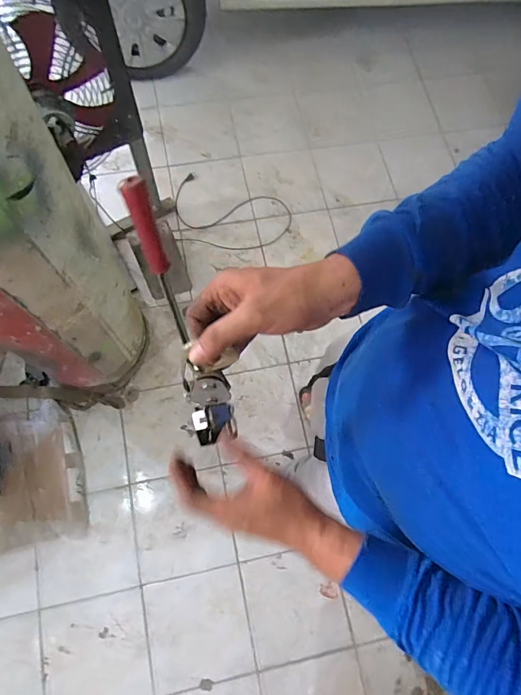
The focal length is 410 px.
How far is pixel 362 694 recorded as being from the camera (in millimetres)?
1273

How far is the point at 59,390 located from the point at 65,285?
72.6 cm

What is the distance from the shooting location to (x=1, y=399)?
4.978 ft

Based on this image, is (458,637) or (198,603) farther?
(198,603)

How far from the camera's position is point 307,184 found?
1871 millimetres

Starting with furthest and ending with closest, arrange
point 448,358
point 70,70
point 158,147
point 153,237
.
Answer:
point 158,147 > point 70,70 > point 153,237 > point 448,358

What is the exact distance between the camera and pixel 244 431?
4.705 feet

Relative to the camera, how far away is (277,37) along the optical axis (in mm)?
2073

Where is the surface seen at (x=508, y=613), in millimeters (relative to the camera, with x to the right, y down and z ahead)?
(209, 225, 346)

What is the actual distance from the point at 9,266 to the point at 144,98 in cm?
175.9

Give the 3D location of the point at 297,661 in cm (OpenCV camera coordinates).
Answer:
(11.3, 96.8, 124.4)

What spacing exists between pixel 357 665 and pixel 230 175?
1.919 m

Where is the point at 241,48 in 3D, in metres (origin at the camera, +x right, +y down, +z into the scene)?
(-0.103, -1.534, 2.142)

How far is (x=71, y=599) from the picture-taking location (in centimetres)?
127.4

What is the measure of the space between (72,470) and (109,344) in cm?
48.5

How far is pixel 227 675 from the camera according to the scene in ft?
4.059

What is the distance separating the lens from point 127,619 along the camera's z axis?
125.3 cm

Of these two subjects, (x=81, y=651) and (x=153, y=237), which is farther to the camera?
(x=81, y=651)

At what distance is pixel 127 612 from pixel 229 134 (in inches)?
77.07

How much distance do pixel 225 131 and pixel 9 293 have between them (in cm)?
154.9

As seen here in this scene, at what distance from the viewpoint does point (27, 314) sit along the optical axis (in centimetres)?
83.2

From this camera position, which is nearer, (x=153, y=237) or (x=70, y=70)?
(x=153, y=237)

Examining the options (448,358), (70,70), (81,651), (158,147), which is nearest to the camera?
(448,358)
